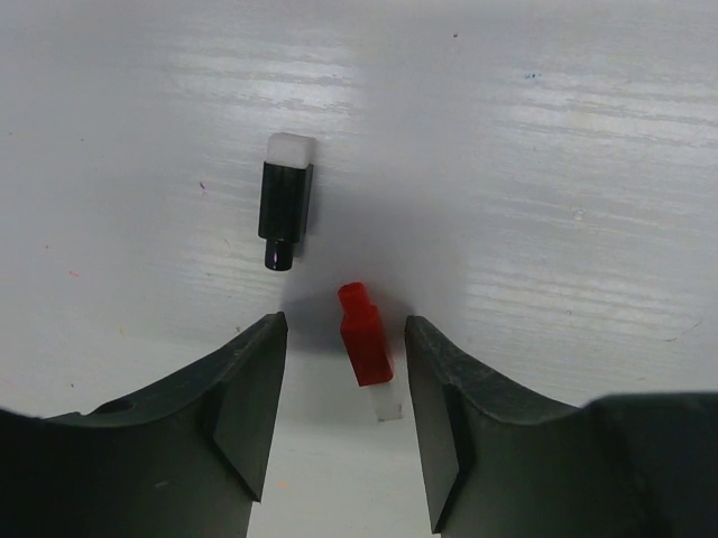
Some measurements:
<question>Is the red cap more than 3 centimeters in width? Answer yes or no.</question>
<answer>No</answer>
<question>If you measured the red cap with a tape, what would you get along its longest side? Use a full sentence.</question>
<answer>Tip to tip, the red cap measures about 3.6 centimeters.</answer>
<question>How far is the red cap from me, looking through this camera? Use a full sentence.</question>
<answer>The range from the camera to the red cap is 14.3 centimeters.</answer>
